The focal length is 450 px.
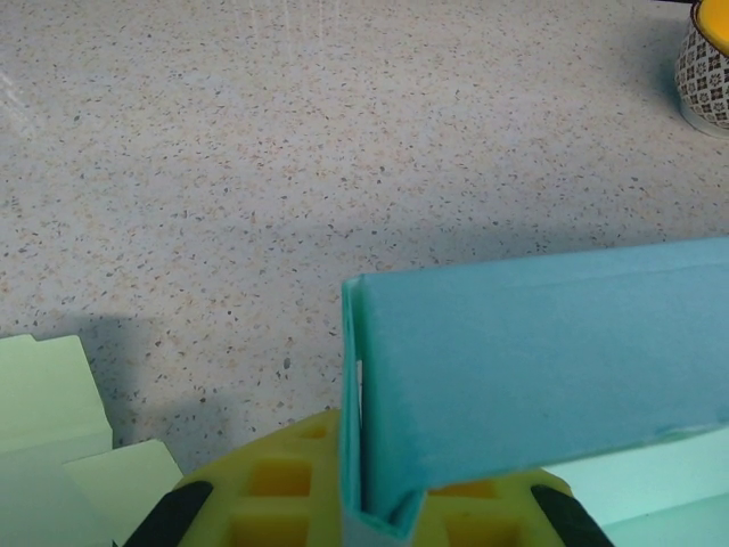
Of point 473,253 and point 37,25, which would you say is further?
point 37,25

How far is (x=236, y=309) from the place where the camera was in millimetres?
229

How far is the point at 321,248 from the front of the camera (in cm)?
25.2

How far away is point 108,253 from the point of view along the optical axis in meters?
0.24

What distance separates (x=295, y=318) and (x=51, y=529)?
129 mm

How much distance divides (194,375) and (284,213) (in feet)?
0.34

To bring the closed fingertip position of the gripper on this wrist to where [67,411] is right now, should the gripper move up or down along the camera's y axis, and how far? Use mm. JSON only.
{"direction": "down", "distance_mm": 22}

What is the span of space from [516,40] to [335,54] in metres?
0.16

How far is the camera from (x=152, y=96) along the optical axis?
316 mm

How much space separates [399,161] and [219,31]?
204 mm

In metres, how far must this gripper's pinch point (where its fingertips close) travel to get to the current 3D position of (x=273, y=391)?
0.12

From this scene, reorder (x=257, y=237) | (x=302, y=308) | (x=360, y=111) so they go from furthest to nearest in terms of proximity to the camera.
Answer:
(x=360, y=111), (x=257, y=237), (x=302, y=308)

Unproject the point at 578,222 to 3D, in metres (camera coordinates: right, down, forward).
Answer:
(0.132, -0.031, 0.272)

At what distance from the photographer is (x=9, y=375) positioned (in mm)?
170

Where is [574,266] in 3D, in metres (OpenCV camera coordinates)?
(0.033, -0.001, 0.070)

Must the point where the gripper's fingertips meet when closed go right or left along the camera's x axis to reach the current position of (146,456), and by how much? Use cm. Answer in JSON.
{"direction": "left", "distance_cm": 7.5}

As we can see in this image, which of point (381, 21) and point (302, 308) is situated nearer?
point (302, 308)

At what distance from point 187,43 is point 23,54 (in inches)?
4.73

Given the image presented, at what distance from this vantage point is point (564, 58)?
36.8cm

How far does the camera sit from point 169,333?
21.9 centimetres

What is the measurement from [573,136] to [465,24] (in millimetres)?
155

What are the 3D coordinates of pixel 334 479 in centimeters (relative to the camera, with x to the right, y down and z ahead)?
(-0.4, 3.0, 6.3)

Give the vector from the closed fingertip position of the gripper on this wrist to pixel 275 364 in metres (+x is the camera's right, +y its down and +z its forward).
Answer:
(-0.044, 0.010, 0.121)

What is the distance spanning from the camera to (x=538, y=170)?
0.967 feet

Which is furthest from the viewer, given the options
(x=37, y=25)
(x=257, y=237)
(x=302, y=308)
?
(x=37, y=25)

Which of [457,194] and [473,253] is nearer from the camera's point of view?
[473,253]

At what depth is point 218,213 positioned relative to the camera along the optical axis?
10.31 inches
